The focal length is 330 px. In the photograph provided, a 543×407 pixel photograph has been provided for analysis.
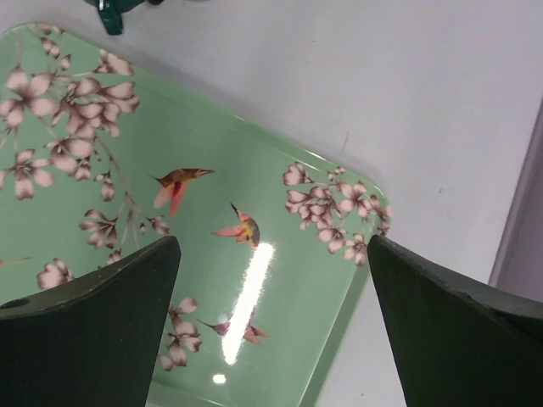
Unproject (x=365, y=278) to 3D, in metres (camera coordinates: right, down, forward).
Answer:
(0.106, 0.086, 0.390)

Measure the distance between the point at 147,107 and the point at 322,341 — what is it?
0.326m

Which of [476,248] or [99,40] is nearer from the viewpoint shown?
[99,40]

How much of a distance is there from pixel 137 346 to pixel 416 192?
37.9 cm

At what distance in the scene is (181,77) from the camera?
0.361 metres

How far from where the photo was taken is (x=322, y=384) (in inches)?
14.87

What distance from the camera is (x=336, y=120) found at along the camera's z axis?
1.284 ft

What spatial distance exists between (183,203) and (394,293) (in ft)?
0.910

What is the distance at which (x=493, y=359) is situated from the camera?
6.6 centimetres

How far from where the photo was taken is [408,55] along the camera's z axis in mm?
410

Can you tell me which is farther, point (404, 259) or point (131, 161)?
point (131, 161)

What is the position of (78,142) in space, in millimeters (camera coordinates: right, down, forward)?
(-203, -65, 338)

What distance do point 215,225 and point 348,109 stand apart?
207 mm

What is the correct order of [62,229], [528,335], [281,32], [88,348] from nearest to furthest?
1. [528,335]
2. [88,348]
3. [62,229]
4. [281,32]

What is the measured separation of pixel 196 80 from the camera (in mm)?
364

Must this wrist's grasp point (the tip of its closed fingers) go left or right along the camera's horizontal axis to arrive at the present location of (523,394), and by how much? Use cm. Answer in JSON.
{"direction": "right", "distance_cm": 4.8}

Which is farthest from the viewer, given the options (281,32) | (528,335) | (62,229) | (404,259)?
(281,32)

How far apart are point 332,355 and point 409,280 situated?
313 millimetres

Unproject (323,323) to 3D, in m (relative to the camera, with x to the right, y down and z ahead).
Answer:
(0.056, 0.136, 0.383)

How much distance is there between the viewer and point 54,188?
0.334 metres

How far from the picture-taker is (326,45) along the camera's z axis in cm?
39.1

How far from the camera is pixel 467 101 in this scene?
425 mm

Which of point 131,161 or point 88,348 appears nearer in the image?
point 88,348

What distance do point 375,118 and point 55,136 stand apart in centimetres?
35.3

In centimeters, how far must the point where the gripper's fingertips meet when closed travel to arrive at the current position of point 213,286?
23.3

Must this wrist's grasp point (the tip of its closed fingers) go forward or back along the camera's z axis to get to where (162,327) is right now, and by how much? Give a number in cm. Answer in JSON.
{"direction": "back", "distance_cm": 2.3}

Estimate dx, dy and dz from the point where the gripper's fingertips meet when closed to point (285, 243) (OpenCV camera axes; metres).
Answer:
(0.013, 0.026, 0.226)
